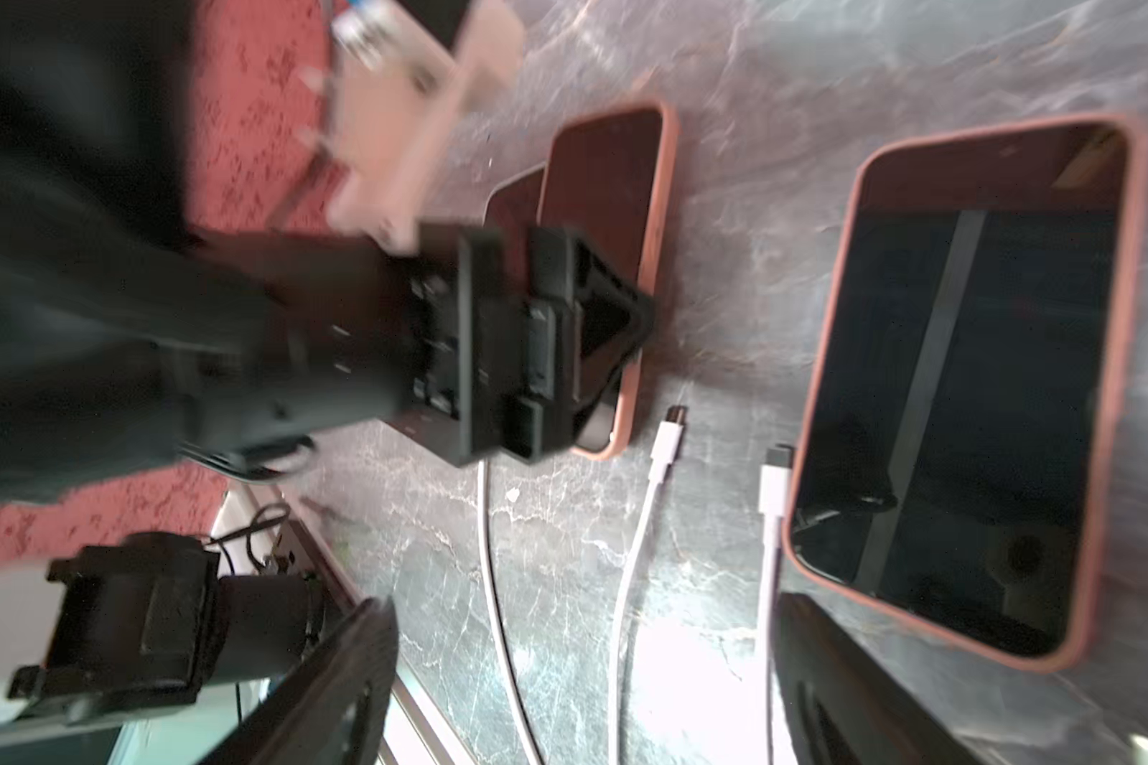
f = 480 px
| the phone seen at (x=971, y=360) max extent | 14.9 centimeters |
